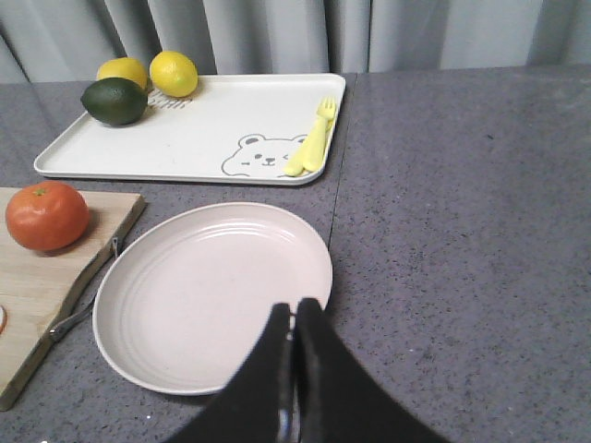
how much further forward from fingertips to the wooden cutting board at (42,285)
Close to 10.4 inches.

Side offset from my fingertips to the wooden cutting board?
Maybe 9.1 inches left.

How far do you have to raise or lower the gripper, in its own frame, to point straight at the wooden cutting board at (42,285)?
The gripper should go 5.4 inches down.

